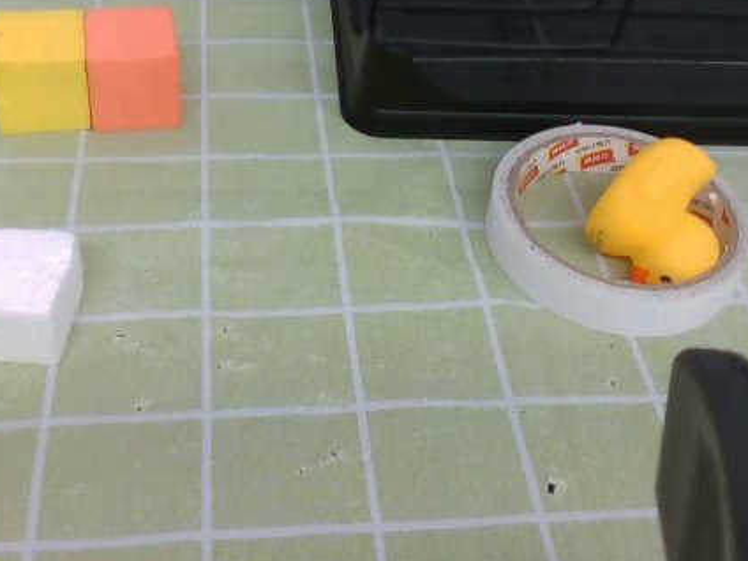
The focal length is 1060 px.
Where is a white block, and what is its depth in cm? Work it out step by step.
Position in the image: (16, 291)
Opposite edges: (8, 360), (19, 230)
Span in the image = sqrt((19 - 8)^2 + (360 - 230)^2) = 130 px
Physical span: about 4.3 cm
Depth = focal length * physical span / span in the image = 1060 * 4.3 / 130 = 35.1 cm
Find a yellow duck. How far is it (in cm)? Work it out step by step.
Position in the image: (655, 212)
Opposite edges: (633, 266), (708, 155)
Span in the image = sqrt((708 - 633)^2 + (266 - 155)^2) = 134 px
Physical span: about 5.0 cm
Depth = focal length * physical span / span in the image = 1060 * 5.0 / 134 = 39.6 cm
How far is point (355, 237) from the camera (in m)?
0.42
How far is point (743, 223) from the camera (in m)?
0.39
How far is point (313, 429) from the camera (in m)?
0.34
